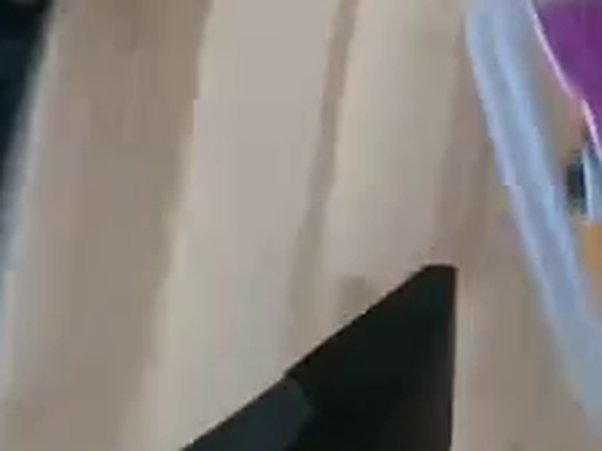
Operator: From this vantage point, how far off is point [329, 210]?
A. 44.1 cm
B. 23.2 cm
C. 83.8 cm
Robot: B
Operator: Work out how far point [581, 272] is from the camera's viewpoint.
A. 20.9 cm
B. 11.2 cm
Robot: A
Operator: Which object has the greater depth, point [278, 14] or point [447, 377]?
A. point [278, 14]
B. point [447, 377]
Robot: A
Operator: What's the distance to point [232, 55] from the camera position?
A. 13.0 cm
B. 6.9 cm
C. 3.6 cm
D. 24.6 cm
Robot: D
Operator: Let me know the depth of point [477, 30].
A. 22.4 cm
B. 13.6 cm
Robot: A
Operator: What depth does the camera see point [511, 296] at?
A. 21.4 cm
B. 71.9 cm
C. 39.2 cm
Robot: A
